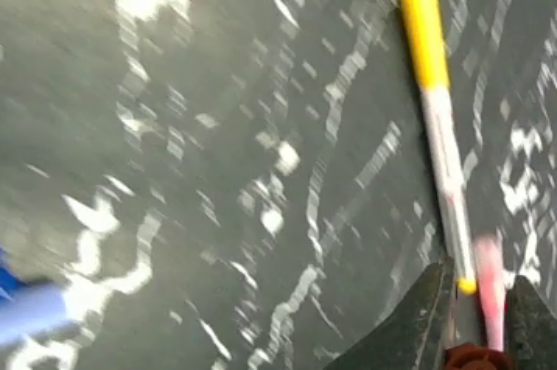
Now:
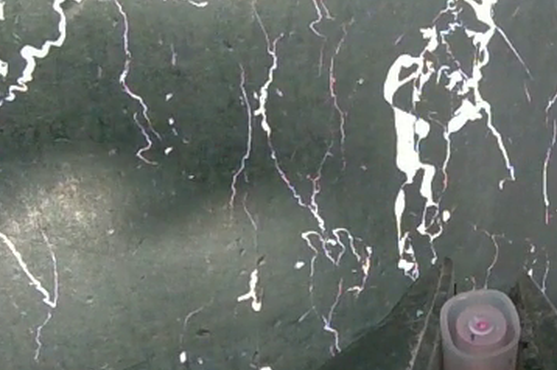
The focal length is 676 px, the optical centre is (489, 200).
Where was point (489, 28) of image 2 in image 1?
hidden
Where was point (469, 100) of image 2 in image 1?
out of view
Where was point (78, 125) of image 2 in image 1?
out of view
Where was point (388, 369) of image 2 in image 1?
on the gripper
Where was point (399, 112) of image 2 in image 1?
out of view
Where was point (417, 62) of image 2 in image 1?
out of view
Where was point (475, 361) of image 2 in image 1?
moved
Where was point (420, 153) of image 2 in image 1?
out of view
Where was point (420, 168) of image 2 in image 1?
out of view
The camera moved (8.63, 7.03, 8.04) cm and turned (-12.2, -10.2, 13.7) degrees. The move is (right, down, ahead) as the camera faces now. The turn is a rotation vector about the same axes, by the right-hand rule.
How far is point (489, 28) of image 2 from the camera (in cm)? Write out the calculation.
Same point in image 1: hidden, so can't triangulate
Depth by eye ≈ 29.0 cm
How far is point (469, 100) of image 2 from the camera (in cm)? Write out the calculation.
Same point in image 1: out of view, so can't triangulate
Depth by eye ≈ 29.1 cm
